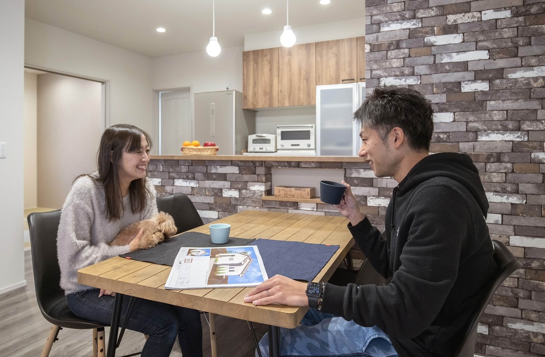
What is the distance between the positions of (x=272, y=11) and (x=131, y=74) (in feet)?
8.93

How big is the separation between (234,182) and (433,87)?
1.44 m

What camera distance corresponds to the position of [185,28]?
14.4 feet

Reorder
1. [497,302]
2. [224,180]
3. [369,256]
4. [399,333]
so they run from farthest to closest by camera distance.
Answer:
1. [224,180]
2. [497,302]
3. [369,256]
4. [399,333]

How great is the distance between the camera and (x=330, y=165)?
7.50 feet

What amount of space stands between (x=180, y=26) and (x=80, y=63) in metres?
1.52

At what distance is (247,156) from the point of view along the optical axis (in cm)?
240

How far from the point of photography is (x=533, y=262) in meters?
1.77

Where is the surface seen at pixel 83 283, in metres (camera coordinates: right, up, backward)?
(-0.61, -0.34, -1.13)

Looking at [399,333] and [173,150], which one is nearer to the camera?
[399,333]

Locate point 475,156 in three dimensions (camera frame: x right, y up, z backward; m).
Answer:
(1.09, 0.12, -1.85)

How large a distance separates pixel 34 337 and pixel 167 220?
1.34m

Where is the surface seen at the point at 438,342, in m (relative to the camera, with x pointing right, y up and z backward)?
(0.42, -0.41, -0.87)

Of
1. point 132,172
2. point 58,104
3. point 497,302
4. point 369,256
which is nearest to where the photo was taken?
point 369,256

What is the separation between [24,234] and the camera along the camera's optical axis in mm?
4122

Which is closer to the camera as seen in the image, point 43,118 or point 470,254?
point 470,254

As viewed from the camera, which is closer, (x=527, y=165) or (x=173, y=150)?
(x=527, y=165)

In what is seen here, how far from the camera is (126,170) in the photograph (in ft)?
5.02

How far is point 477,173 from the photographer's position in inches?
38.0

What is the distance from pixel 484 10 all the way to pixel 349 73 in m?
2.35

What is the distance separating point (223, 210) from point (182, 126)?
3415mm

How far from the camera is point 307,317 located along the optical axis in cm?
123

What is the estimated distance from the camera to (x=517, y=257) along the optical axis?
1.86 m
